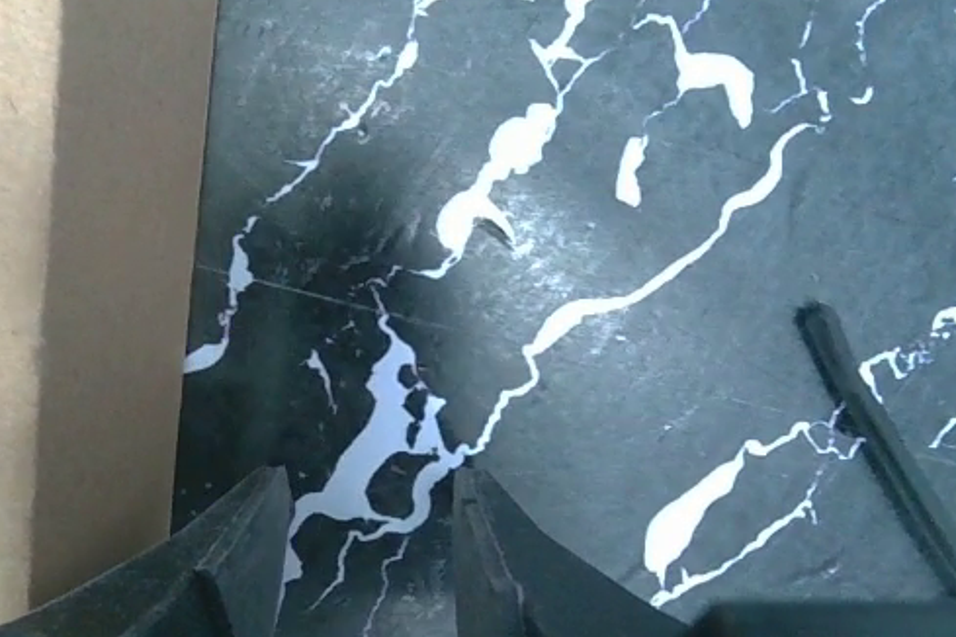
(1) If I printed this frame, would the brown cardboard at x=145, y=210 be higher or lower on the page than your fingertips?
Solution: The brown cardboard at x=145, y=210 is higher in the frame.
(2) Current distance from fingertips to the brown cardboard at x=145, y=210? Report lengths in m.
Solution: Estimated at 0.060m.
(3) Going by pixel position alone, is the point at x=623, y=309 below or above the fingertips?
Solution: In the picture, the point at x=623, y=309 is above the fingertips.
